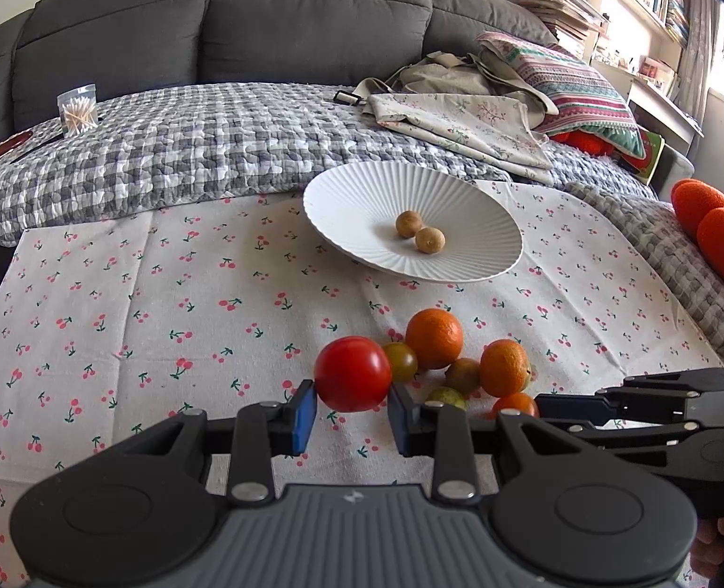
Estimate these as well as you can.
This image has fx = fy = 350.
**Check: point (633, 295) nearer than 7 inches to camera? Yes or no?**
no

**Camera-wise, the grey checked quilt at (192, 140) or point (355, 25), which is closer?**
I'd say the grey checked quilt at (192, 140).

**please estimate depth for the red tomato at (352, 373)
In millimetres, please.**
The depth is 136 millimetres.

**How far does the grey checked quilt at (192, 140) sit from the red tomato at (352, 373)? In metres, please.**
It comes to 0.370 metres.

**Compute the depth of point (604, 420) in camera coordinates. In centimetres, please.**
I'd say 16.4 centimetres.

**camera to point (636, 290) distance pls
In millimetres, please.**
It's about 344 millimetres away.

